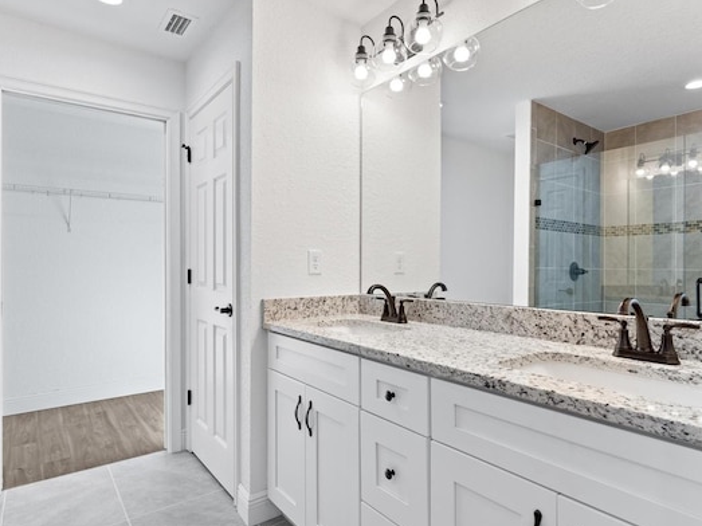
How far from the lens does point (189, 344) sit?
2.69 meters

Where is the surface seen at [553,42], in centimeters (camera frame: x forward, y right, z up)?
(154, 72, 78)

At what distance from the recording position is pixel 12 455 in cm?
262

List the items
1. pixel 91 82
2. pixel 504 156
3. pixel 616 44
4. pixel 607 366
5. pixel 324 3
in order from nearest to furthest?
pixel 607 366
pixel 616 44
pixel 504 156
pixel 324 3
pixel 91 82

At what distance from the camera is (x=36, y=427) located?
3056mm

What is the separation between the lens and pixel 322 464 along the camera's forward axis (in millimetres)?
1563

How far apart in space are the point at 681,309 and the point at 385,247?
1300 mm

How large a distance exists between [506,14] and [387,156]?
32.2 inches

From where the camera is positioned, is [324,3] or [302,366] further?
[324,3]

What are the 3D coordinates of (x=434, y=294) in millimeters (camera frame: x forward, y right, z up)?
(1983, 383, -146)

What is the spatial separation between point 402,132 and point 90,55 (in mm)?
1813

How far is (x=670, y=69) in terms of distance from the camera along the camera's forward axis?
124 centimetres

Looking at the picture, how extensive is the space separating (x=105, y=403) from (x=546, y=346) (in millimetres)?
3539

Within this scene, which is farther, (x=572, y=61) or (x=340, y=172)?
(x=340, y=172)

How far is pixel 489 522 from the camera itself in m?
0.99

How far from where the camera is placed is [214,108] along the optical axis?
237cm

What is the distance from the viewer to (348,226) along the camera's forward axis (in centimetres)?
225

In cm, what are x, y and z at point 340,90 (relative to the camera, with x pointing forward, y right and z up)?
(224, -5, 88)

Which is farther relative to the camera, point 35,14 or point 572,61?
point 35,14

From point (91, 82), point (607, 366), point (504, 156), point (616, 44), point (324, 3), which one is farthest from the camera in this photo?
point (91, 82)

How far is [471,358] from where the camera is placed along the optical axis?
46.1 inches

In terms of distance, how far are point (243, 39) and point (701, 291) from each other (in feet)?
6.68

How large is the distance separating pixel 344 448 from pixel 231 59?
6.12 feet
